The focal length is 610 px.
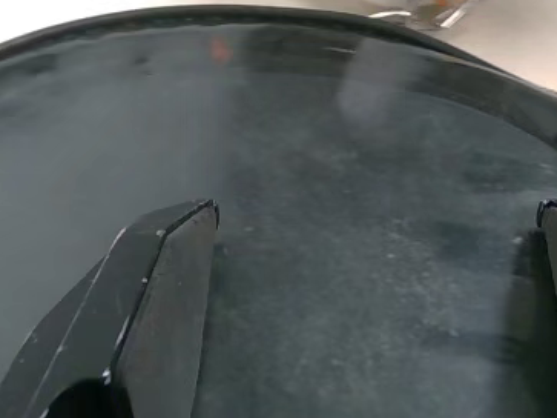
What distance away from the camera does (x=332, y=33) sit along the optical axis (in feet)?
0.460

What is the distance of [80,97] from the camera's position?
0.142m

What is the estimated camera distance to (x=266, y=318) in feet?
0.345

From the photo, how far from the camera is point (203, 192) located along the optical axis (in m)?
0.124

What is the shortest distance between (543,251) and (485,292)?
0.014 meters

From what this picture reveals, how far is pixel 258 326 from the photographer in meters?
0.104

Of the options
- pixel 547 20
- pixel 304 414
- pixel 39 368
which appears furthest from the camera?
pixel 547 20

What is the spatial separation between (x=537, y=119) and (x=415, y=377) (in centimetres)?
5.5

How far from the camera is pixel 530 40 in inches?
6.18

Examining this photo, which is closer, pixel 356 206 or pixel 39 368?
pixel 39 368

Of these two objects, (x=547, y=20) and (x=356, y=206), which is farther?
(x=547, y=20)

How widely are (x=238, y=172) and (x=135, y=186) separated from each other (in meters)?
0.022

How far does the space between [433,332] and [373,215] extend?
0.025 meters

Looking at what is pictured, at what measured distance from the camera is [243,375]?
10.0cm

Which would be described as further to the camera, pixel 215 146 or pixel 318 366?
pixel 215 146

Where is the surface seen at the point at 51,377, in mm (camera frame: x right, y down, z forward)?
(-22, 17, 63)

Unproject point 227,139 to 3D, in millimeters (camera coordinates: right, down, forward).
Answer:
(-11, -15, 130)

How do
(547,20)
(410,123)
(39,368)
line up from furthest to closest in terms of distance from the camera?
(547,20) → (410,123) → (39,368)

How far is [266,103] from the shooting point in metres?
0.133

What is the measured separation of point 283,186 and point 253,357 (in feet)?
0.113

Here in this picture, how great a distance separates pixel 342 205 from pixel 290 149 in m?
0.018

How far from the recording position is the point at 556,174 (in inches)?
4.29

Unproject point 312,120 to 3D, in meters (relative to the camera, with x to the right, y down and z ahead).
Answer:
(0.007, -0.019, 0.128)
